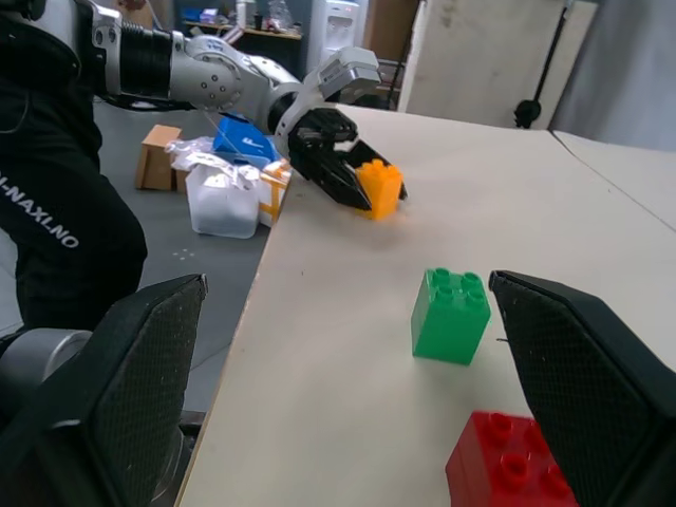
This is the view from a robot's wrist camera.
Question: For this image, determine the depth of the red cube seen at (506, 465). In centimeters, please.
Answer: The depth of the red cube seen at (506, 465) is 13.4 centimeters.

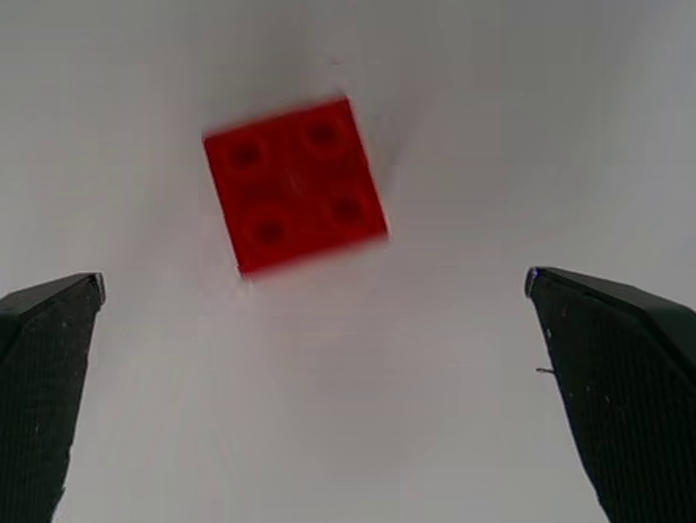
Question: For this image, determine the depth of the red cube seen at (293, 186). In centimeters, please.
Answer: The depth of the red cube seen at (293, 186) is 12.5 centimeters.

